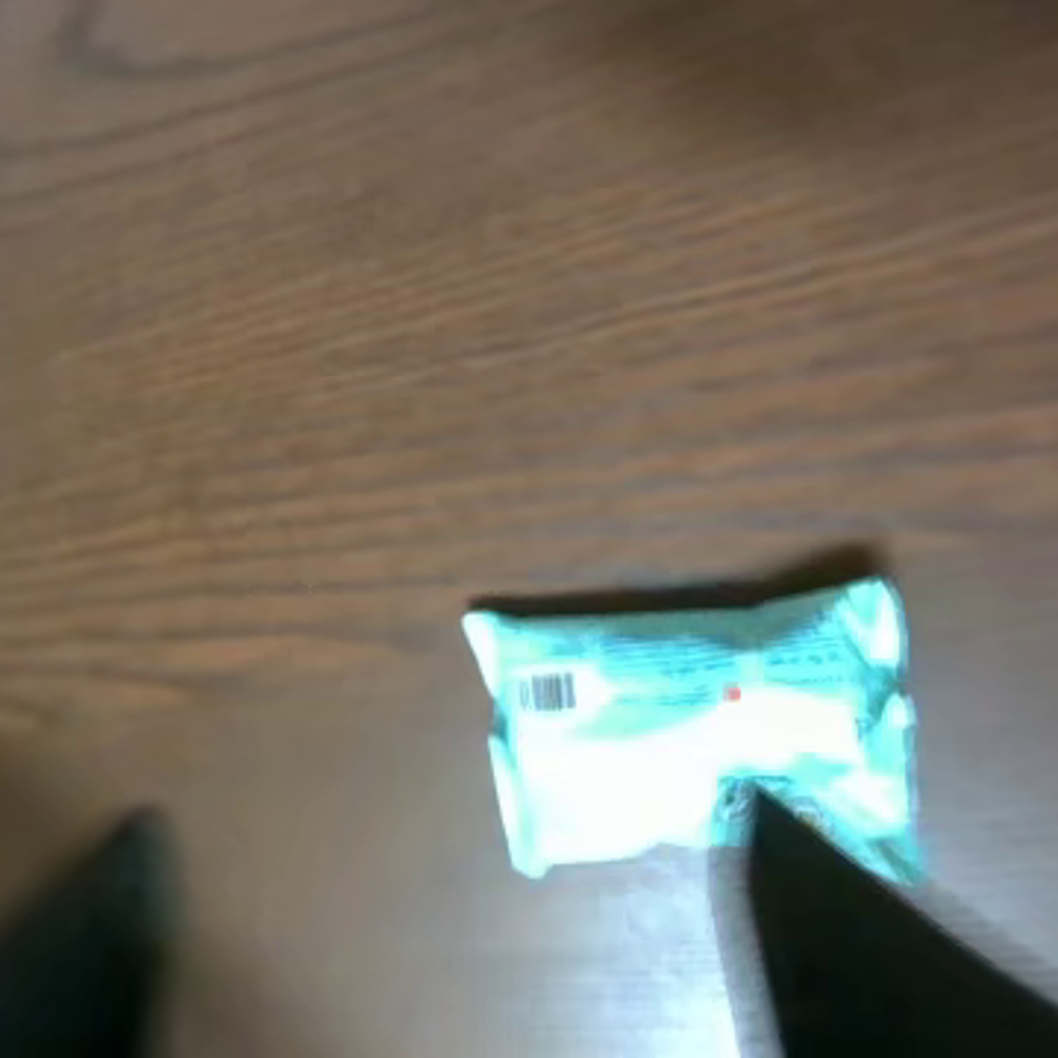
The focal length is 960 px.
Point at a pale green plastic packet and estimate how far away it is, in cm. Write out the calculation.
Position in the image: (665, 709)
Edge pixels: (491, 763), (912, 728)
Apparent span = sqrt((912 - 491)^2 + (763 - 728)^2) = 422 px
Actual span ≈ 13.0 cm
Depth = focal length * actual span / apparent span = 960 * 13.0 / 422 = 29.6 cm
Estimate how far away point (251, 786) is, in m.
0.360
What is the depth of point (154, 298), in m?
0.357
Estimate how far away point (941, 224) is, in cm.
27.1
